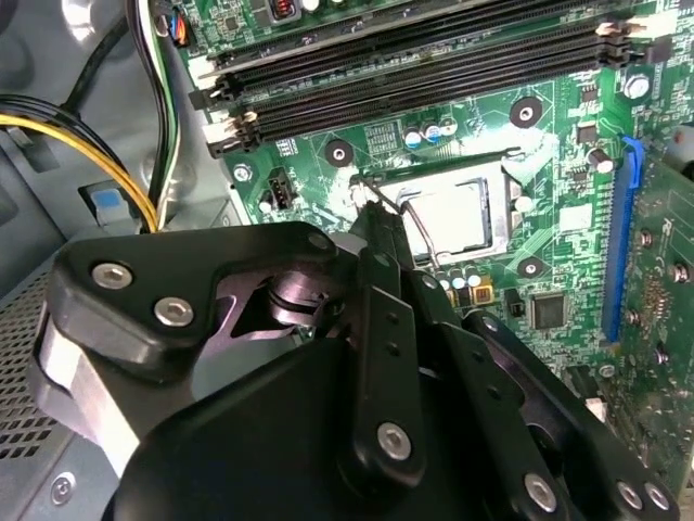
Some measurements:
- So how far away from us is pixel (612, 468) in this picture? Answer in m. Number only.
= 0.082
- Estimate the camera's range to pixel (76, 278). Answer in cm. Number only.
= 6.8
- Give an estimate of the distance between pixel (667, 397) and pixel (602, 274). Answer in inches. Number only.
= 2.4
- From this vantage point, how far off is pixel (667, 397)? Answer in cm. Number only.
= 17.1
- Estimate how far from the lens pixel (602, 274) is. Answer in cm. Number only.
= 20.5
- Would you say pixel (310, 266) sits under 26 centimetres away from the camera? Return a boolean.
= True
